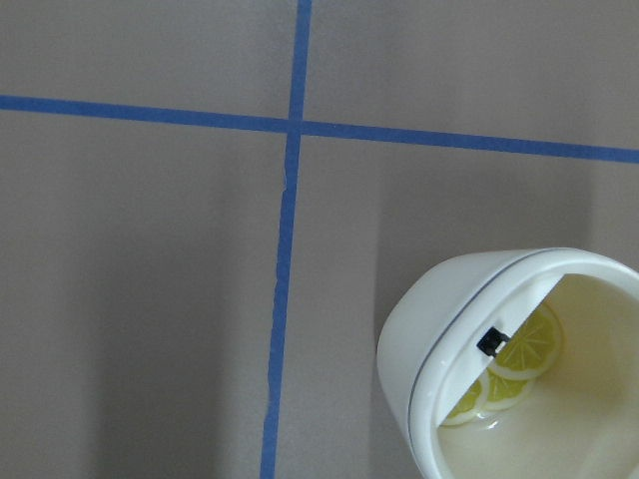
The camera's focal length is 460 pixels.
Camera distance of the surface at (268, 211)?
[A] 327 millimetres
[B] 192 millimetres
A

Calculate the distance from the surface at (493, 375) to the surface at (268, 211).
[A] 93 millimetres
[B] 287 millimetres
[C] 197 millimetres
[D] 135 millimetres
C

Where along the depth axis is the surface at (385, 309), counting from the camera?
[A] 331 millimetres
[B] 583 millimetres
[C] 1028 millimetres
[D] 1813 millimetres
A

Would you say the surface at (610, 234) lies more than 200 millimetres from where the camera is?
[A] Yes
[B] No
A

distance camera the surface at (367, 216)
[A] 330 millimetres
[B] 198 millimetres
A

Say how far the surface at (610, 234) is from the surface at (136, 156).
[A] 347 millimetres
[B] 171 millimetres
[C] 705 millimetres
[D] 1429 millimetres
A

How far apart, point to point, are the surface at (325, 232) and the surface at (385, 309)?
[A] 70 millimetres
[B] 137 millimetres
A

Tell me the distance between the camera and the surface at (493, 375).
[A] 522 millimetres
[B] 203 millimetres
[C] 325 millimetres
C

